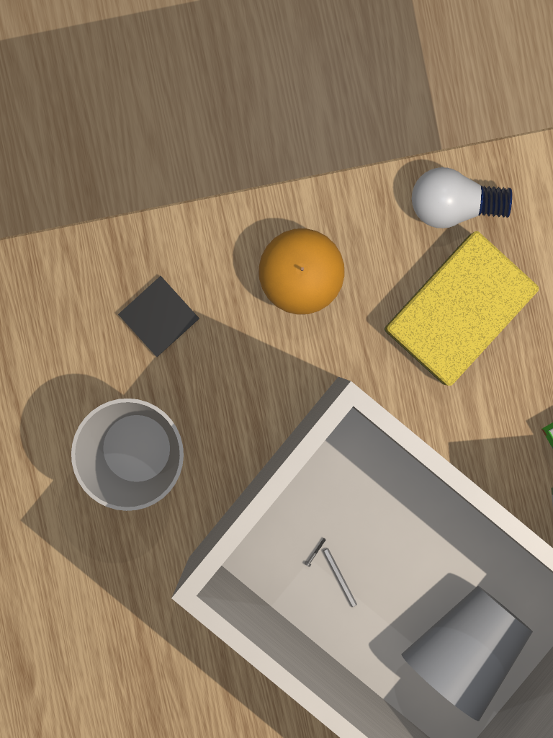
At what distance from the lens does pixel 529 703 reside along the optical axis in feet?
4.074

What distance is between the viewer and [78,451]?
1225mm

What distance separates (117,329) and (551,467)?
389 millimetres

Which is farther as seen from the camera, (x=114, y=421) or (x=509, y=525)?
(x=114, y=421)

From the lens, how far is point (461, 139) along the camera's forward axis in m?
2.192

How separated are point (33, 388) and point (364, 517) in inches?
11.94

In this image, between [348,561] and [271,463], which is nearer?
[271,463]

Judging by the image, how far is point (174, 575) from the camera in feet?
4.273

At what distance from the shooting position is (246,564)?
4.263ft

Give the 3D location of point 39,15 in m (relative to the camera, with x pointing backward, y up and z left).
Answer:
(-2.191, 0.508, 0.340)

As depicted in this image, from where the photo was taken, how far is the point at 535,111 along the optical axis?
86.30 inches

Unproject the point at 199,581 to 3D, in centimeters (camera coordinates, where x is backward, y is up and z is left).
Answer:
(-108.2, -15.1, 5.5)

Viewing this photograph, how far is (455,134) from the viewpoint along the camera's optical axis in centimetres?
219.2

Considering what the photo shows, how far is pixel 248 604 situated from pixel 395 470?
0.584ft

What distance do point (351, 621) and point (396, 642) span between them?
0.042m

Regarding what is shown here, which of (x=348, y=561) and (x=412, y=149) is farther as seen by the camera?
(x=412, y=149)

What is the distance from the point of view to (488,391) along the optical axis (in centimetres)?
130.1

